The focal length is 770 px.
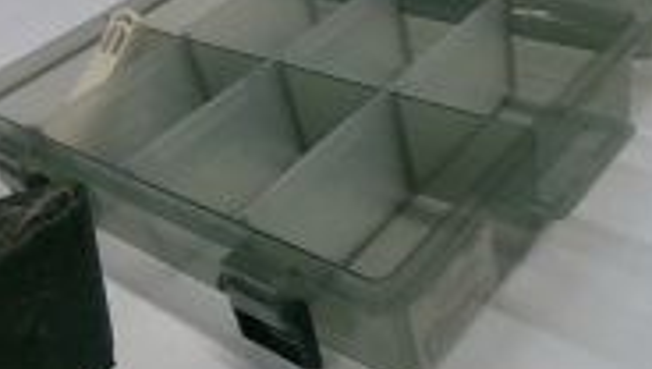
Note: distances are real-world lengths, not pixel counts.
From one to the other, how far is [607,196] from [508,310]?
0.177 feet

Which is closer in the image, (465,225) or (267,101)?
(465,225)

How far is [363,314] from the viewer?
0.585 feet

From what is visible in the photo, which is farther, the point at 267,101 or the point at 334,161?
the point at 267,101

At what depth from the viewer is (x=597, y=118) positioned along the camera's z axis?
0.731ft

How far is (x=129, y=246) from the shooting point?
26.4cm

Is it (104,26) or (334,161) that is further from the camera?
(104,26)

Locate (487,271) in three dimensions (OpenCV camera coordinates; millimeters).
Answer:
(43, 23, 200)

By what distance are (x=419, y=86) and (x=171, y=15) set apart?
0.138m

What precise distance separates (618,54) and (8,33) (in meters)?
0.331

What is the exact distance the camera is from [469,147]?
0.218 metres

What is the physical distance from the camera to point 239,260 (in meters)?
0.197

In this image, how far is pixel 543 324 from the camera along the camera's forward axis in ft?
0.647

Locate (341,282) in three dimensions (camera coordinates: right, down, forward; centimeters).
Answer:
(0.4, 2.2, 17.2)

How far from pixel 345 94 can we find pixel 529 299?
0.085 m

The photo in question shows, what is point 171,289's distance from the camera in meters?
0.244

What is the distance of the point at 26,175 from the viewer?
268 millimetres
